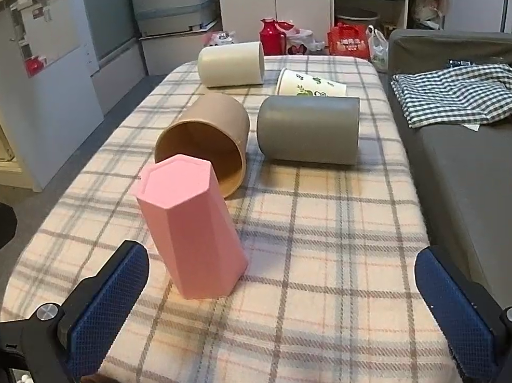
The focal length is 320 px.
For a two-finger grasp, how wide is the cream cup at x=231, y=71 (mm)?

My estimate is 70mm.

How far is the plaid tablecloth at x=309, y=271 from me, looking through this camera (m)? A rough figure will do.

Approximately 0.24m.

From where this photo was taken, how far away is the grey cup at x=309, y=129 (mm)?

About 310mm from the camera.

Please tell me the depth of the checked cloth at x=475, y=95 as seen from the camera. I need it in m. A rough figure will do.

Around 0.80m.

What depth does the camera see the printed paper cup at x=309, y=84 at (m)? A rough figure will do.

0.38m from the camera.

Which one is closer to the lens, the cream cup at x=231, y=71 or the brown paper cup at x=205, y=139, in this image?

Closer: the brown paper cup

